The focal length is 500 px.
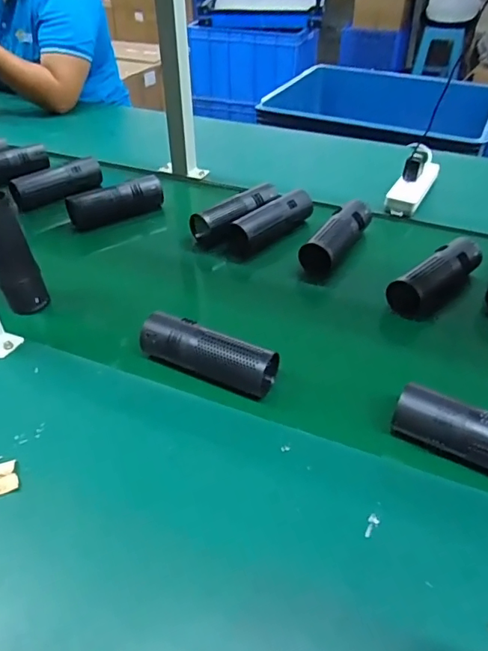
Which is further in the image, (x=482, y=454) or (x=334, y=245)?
(x=334, y=245)

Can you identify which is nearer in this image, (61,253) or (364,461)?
(364,461)

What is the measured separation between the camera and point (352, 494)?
0.47 m

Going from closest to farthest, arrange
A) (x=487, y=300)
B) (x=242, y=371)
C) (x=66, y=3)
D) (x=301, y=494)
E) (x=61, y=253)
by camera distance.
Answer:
(x=301, y=494)
(x=242, y=371)
(x=487, y=300)
(x=61, y=253)
(x=66, y=3)

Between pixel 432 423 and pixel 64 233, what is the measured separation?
2.234 ft

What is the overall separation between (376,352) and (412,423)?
26.2cm

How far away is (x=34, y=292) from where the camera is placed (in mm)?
688

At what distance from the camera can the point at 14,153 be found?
1.01m

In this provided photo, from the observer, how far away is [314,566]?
0.43 m

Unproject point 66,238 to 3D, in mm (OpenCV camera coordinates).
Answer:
(-311, -153, 877)

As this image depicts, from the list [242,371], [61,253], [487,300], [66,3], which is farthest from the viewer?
[66,3]

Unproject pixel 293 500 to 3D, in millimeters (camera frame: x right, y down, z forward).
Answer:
(46, 166, 473)

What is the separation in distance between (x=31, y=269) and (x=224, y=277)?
307mm

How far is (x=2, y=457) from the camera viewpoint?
512mm

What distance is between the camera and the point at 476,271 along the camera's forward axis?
2.558ft

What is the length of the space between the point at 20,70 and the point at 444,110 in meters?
1.18

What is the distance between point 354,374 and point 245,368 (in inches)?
10.64

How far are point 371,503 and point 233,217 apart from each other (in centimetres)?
51.5

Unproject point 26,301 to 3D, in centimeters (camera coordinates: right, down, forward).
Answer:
(-29.5, -3.2, 67.8)

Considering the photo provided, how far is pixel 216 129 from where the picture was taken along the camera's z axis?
1473mm

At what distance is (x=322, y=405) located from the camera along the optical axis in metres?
0.80

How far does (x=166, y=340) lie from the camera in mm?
594
